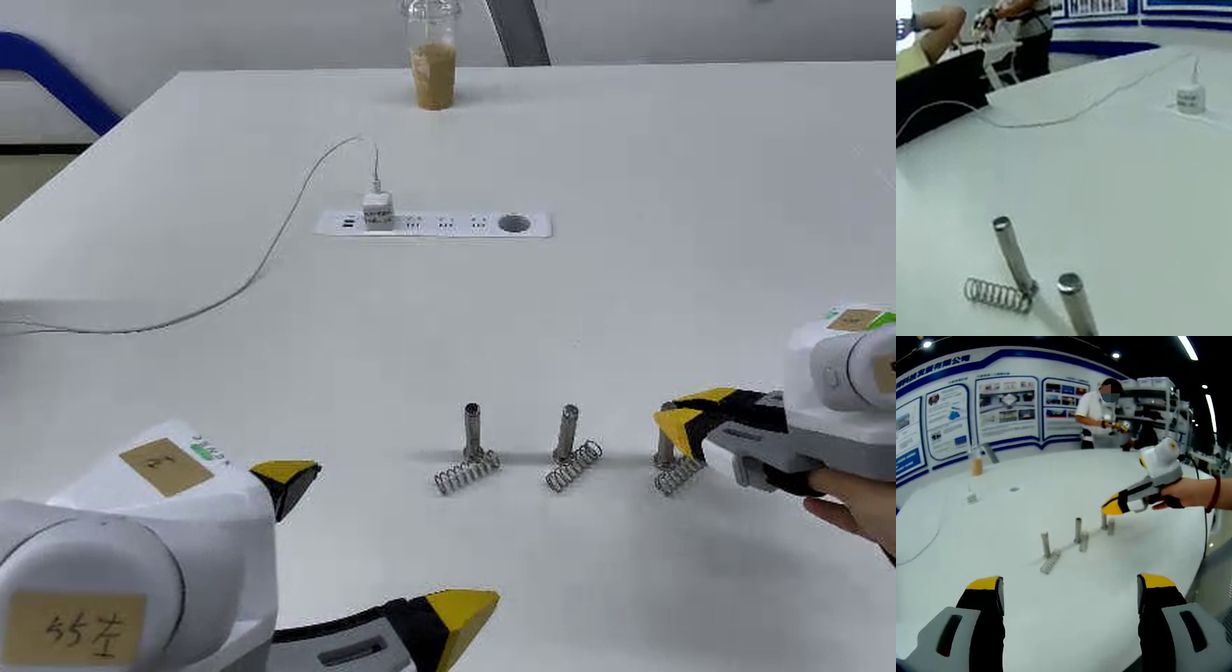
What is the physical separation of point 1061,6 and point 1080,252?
13.271 feet

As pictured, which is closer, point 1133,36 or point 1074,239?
point 1074,239

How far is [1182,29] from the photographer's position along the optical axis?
2522 mm

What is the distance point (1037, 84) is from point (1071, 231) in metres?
0.599

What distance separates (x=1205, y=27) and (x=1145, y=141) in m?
2.331

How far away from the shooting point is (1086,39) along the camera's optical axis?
11.974 feet

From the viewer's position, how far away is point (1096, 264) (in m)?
0.246

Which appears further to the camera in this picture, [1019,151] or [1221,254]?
[1019,151]

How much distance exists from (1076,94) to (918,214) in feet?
1.322

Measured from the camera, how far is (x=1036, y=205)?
1.101 ft

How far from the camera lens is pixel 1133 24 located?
117.01 inches

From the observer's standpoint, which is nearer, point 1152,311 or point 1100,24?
point 1152,311

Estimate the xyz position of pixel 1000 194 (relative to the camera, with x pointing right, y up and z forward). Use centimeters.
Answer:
(-6.8, -2.6, 37.3)

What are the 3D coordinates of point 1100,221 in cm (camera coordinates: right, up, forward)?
(3.0, -4.4, 29.2)

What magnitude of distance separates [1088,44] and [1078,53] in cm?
23.2

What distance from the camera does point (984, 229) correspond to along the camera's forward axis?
0.319 meters

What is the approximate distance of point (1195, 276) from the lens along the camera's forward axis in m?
0.212

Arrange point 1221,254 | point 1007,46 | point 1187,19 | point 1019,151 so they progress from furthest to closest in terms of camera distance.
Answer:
point 1187,19
point 1007,46
point 1019,151
point 1221,254

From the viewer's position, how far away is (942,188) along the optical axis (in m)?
0.419

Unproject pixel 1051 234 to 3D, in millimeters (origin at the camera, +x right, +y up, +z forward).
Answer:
(-12, -53, 290)

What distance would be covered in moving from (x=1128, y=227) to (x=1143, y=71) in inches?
23.70

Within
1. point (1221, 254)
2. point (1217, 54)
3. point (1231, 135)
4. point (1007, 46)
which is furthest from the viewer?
point (1007, 46)

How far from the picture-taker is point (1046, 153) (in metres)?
0.445
